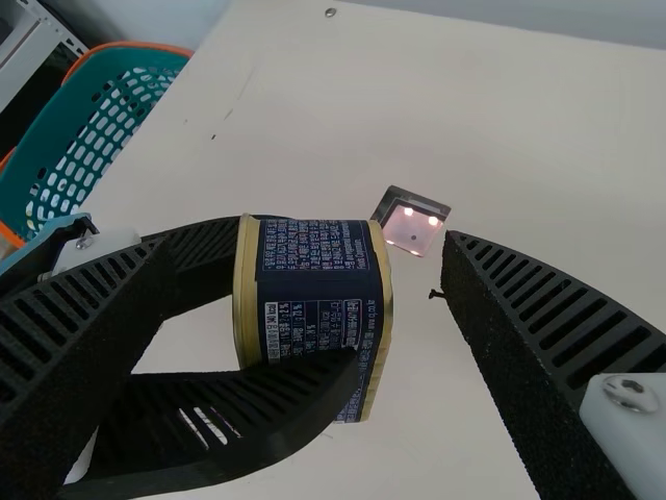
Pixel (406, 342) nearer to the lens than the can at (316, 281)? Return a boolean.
false
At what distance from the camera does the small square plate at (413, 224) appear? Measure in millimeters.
363 millimeters
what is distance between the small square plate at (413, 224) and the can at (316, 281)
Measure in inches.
9.8 inches
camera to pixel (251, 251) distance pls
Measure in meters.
0.135 meters
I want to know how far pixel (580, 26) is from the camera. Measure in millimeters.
402 millimeters
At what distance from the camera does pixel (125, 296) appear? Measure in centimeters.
9.5 centimeters
